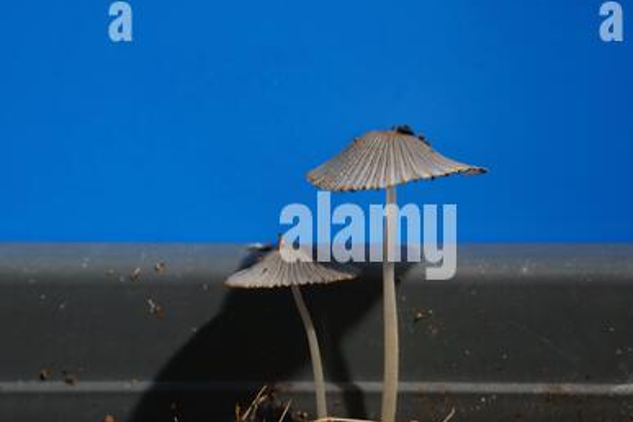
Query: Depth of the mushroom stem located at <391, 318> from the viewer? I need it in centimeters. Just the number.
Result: 33.4
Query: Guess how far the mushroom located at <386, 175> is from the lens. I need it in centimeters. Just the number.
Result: 31.8
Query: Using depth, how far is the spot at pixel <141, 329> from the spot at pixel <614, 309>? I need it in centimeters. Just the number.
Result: 10.8
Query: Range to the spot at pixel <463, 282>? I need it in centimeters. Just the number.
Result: 34.0
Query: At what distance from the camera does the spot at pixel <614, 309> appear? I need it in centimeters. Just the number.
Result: 33.9
